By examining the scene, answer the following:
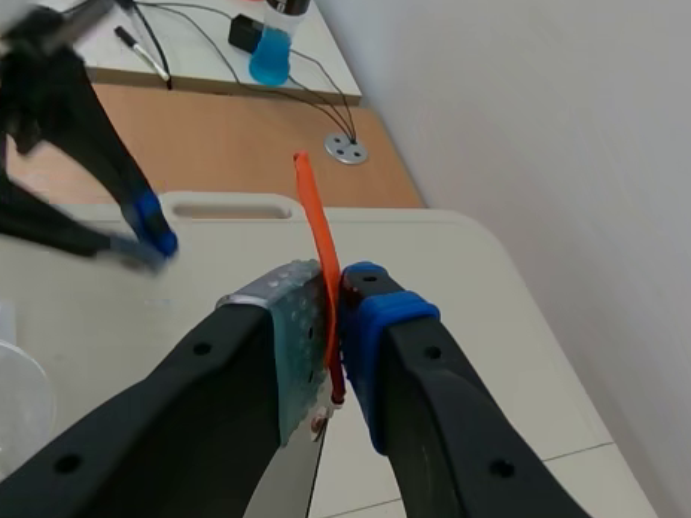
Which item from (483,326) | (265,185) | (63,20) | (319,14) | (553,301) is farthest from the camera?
(319,14)

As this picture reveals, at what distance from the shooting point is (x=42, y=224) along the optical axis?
21.9 centimetres

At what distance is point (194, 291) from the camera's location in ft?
1.465

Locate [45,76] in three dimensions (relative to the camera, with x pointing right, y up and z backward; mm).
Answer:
(-108, 66, -219)

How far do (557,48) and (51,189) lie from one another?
638 millimetres

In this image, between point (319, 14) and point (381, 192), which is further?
point (319, 14)

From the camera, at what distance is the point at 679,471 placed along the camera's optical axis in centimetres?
56.4

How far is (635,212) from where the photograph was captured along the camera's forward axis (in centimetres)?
60.1

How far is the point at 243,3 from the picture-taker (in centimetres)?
114.9

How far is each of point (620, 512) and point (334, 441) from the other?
0.758 ft

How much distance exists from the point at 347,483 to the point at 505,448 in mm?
342

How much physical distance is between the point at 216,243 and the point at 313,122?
0.560m

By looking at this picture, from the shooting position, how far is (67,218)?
225 mm

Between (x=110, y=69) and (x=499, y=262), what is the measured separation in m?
0.668

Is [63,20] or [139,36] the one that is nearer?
[63,20]

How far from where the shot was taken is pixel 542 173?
72.0cm

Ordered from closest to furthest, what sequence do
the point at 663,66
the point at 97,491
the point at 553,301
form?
the point at 97,491 → the point at 663,66 → the point at 553,301

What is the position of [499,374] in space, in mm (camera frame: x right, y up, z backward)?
(130, -97, -481)

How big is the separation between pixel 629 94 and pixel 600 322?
9.97 inches

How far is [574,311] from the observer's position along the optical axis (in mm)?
684

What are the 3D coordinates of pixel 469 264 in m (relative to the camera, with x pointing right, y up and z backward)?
(0.120, -0.005, -0.558)

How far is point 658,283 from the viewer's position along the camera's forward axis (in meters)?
0.579

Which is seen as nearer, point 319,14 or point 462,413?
point 462,413
